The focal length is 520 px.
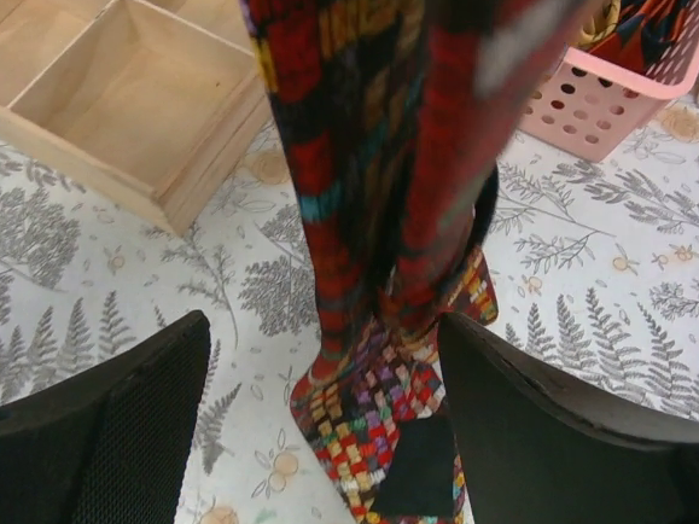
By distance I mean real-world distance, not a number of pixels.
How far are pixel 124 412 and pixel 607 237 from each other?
319 millimetres

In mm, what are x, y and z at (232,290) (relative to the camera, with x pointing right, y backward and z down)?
(-70, -308, 17)

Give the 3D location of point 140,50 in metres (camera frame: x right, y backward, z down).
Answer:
(-0.151, -0.368, -0.153)

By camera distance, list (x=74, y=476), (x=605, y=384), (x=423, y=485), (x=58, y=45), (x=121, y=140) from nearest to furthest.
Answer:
1. (x=74, y=476)
2. (x=423, y=485)
3. (x=605, y=384)
4. (x=121, y=140)
5. (x=58, y=45)

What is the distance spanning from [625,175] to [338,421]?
0.814 feet

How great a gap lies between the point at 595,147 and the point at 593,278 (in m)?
0.084

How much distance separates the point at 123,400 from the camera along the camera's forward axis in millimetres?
85

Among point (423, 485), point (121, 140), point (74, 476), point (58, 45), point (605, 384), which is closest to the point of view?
point (74, 476)

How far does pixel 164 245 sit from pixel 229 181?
0.192 ft

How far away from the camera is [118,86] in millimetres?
356

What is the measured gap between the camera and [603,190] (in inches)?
13.59

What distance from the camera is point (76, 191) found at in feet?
1.075

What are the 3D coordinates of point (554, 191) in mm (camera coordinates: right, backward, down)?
(133, -343, -46)

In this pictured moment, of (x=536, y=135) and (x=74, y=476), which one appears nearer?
(x=74, y=476)

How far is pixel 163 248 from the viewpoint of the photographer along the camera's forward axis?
31.6 centimetres

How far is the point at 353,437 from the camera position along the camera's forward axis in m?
0.265

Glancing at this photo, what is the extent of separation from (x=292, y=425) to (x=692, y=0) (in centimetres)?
36.5

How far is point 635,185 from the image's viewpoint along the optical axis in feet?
1.140

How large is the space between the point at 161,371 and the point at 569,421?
0.245 feet

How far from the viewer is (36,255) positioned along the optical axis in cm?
31.1

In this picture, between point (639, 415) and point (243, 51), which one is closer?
point (639, 415)

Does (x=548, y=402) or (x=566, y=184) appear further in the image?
(x=566, y=184)

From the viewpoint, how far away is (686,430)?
71 mm
